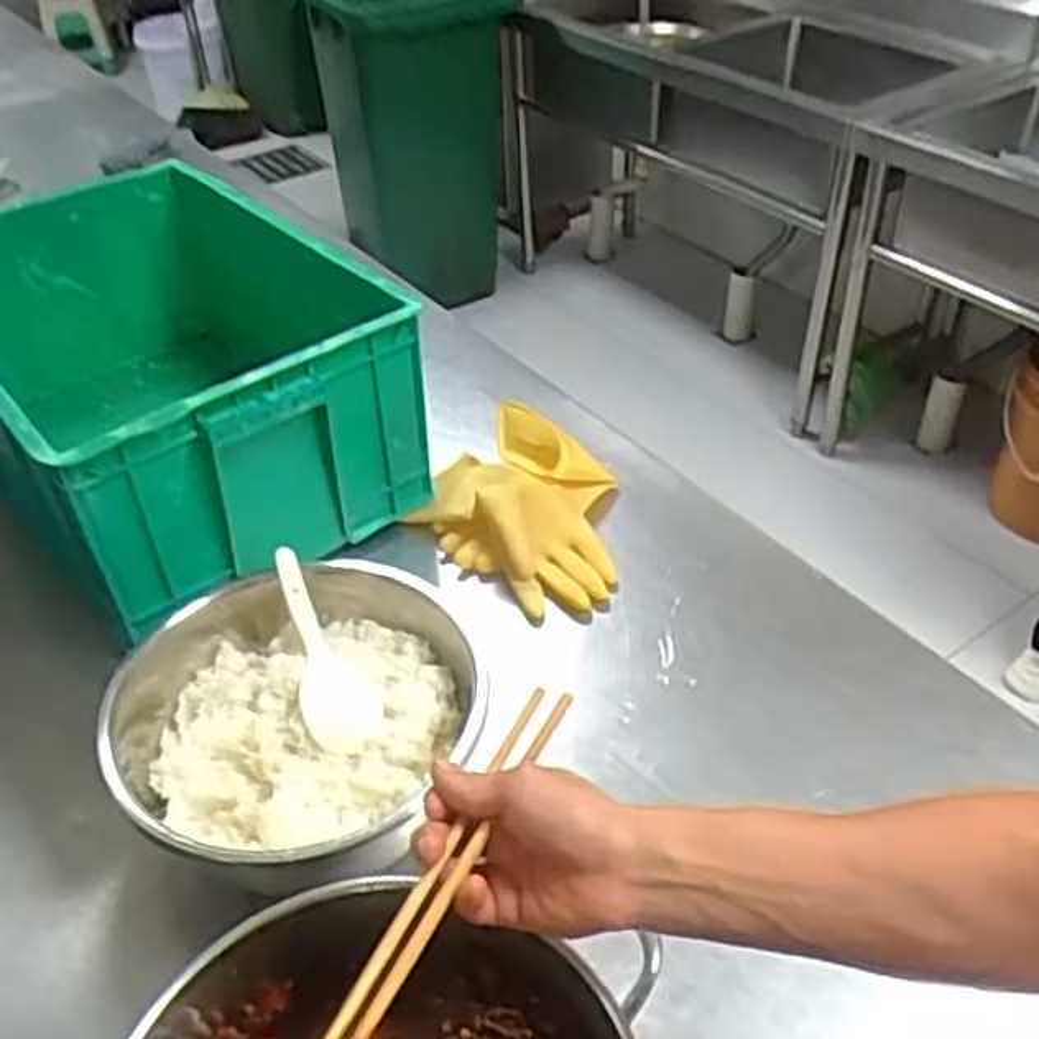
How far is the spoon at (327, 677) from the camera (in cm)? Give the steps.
Edges: (275, 551), (370, 741)
True size across the view ~ 16.4 cm
Size in the image = sqrt((370 - 275)**2 + (741 - 551)**2) = 212 px
Focal length ~ 1040 px
Distance = focal length * true size / size in the image = 1040 * 16.4 / 212 = 80.5 cm
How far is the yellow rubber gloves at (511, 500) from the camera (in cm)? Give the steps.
Edges: (440, 470), (610, 601)
True size across the view ~ 21.1 cm
Size in the image = sqrt((610 - 440)**2 + (601 - 470)**2) = 215 px
Distance = focal length * true size / size in the image = 1040 * 21.1 / 215 = 102.1 cm
